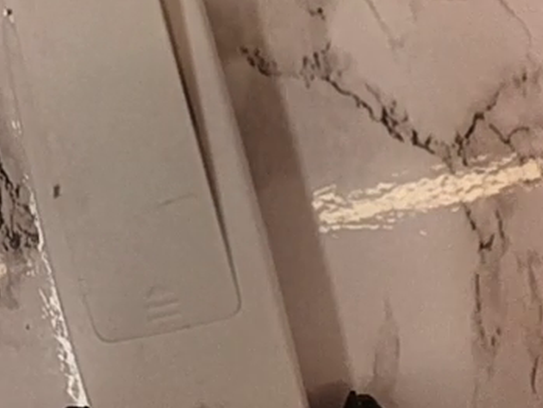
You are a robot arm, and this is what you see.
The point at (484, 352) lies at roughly 4.0 inches from the camera.
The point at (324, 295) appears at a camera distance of 4.0 inches.
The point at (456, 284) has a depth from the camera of 4.0 inches.
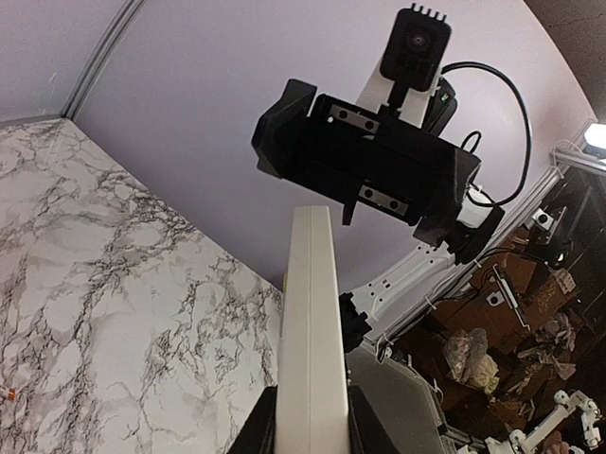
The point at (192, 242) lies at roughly 24.4 inches from the camera.
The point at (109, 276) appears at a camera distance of 15.5 inches.
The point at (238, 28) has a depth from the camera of 22.3 inches.
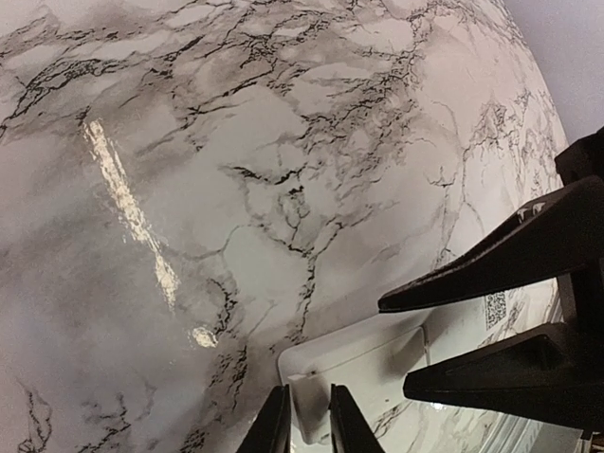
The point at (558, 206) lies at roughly 2.5 inches from the camera.
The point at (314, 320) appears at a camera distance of 4.8 inches.
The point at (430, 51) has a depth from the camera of 7.8 inches.
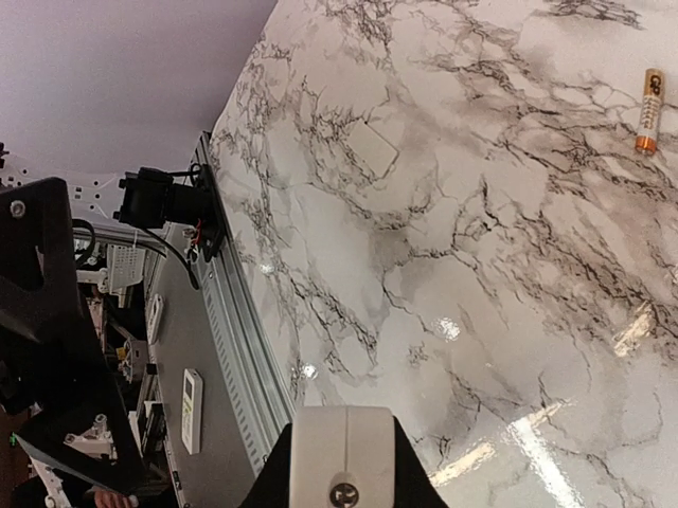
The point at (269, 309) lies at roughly 14.6 inches from the camera.
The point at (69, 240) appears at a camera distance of 4.0 inches.
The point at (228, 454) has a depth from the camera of 16.3 inches.
